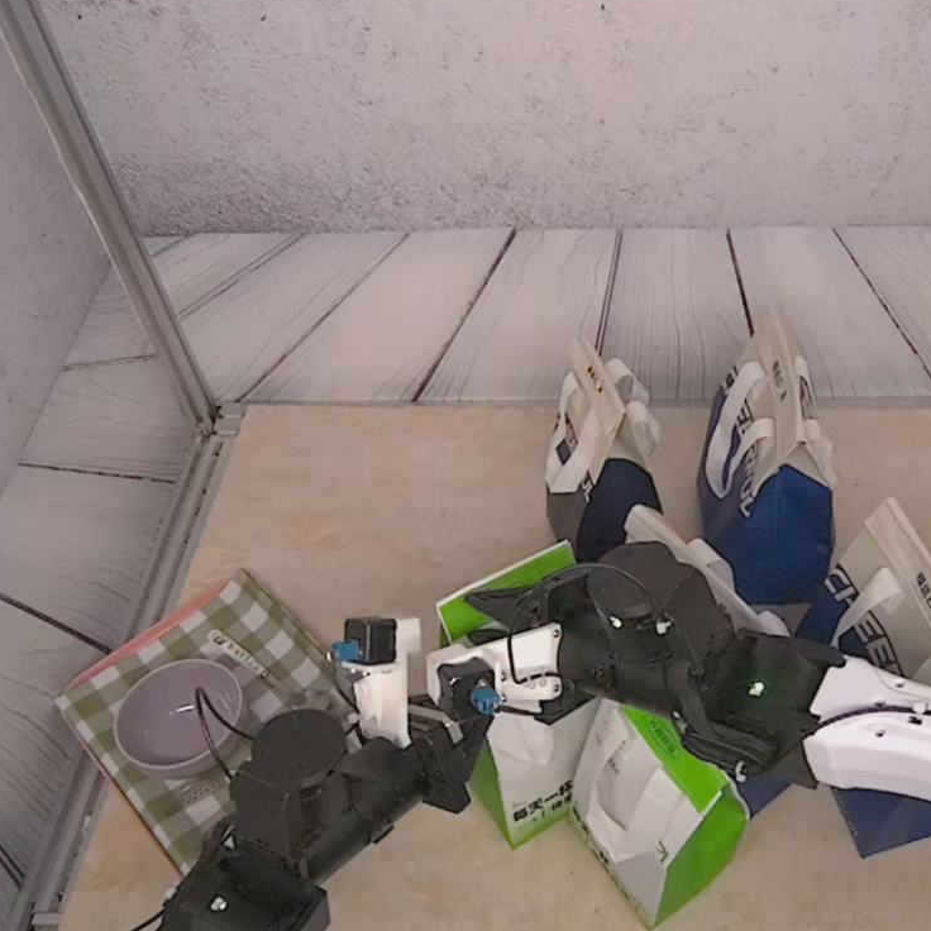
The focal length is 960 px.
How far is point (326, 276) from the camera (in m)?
1.129
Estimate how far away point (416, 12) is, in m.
0.902
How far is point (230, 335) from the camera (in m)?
1.191
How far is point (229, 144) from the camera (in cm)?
100.1
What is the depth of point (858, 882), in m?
0.854
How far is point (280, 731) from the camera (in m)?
0.596
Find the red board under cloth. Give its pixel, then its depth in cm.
(233, 579), 105.3 cm
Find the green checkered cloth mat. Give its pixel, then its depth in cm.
(232, 625), 102.3 cm
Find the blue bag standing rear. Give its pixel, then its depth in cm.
(768, 511), 94.7 cm
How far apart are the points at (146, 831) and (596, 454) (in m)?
0.537
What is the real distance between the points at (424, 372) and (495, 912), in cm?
66.4
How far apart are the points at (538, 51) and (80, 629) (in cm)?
74.8
